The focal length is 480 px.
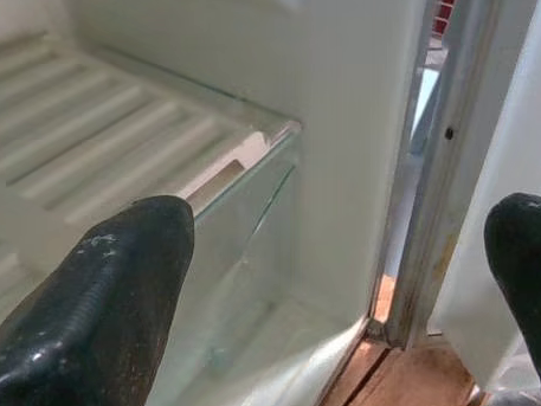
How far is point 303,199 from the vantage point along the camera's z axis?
0.426m

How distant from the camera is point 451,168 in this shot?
33.3 cm

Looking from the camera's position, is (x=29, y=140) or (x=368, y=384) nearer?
(x=29, y=140)

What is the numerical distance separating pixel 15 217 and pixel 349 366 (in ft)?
1.188

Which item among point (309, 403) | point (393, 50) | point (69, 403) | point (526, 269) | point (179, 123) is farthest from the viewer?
point (309, 403)

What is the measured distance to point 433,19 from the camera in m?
0.273

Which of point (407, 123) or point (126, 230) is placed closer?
point (126, 230)

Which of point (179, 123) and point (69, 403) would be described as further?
point (179, 123)

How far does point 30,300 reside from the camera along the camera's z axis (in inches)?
2.61

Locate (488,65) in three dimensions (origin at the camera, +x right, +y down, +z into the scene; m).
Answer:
(0.128, -0.081, 0.272)

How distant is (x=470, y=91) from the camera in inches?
11.36

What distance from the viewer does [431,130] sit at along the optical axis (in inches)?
12.60

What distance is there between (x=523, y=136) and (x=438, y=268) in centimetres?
16.0

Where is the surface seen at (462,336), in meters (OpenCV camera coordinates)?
(0.176, 0.123, 0.431)

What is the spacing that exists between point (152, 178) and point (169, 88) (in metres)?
0.106

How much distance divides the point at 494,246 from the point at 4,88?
38.9cm

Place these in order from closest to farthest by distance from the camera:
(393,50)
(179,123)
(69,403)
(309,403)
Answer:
1. (69,403)
2. (393,50)
3. (179,123)
4. (309,403)

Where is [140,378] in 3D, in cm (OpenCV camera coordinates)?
(-2.0, 2.7, 7.7)

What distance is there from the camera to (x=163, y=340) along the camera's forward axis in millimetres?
90

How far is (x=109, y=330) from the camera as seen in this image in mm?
65

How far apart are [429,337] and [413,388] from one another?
2.17 inches

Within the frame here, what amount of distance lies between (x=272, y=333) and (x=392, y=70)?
29.6cm

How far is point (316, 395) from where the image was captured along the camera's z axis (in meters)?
0.452
